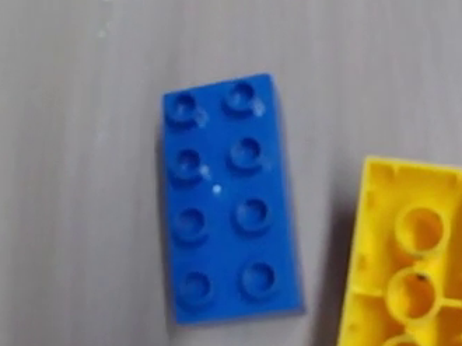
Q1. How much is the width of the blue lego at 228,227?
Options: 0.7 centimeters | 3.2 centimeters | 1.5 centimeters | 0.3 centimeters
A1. 3.2 centimeters

